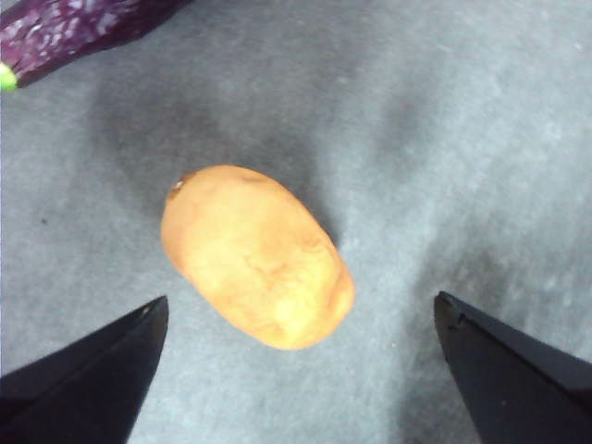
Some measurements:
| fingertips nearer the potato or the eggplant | potato |
